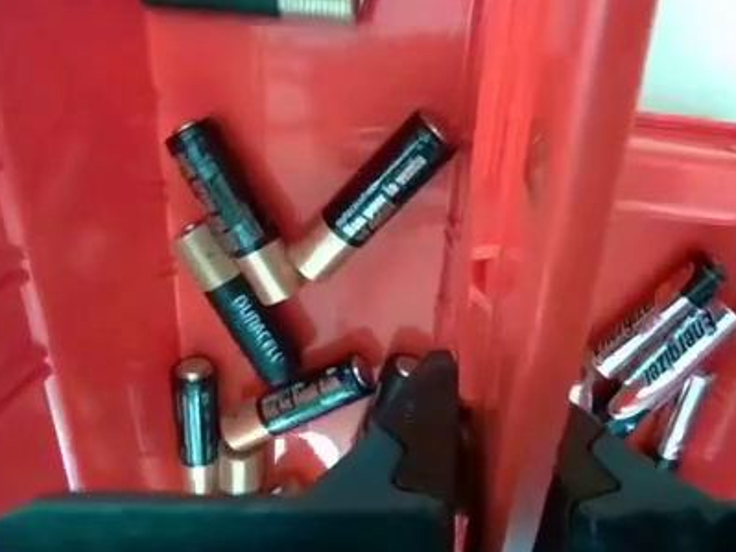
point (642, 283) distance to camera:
0.17 meters.
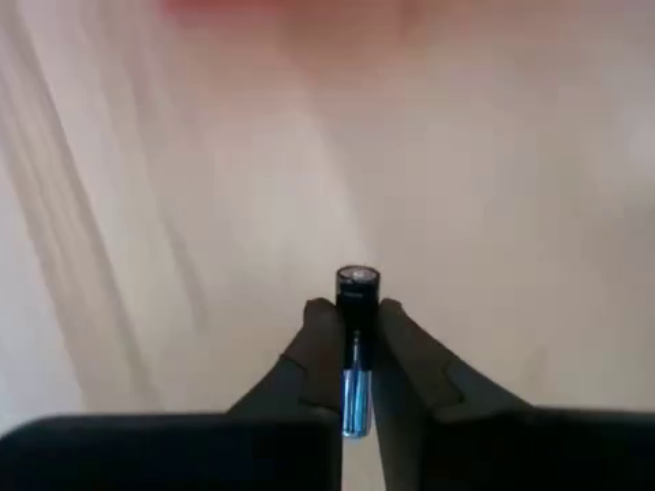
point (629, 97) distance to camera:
0.19 meters.
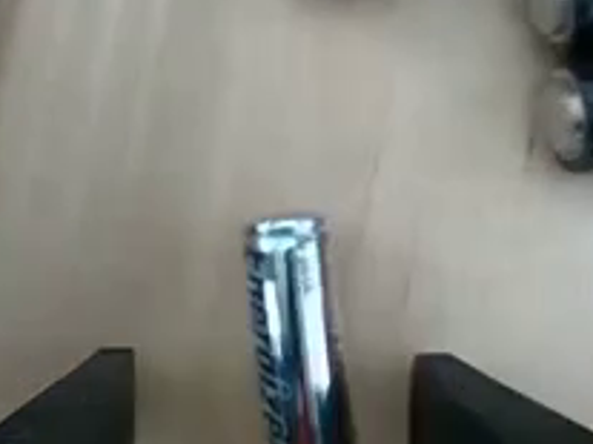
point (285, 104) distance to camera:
0.11 meters.
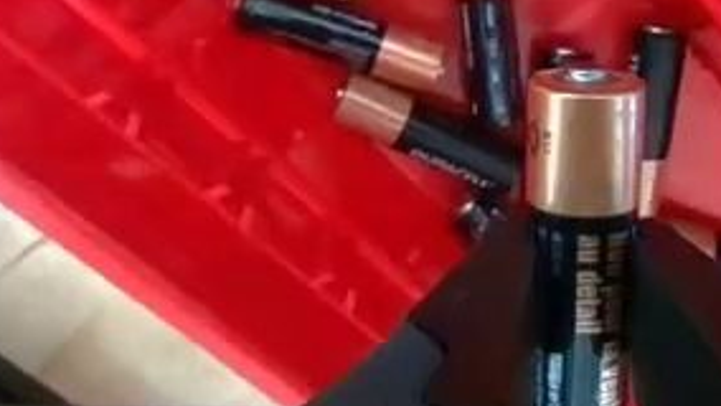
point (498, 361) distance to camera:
0.07 meters.
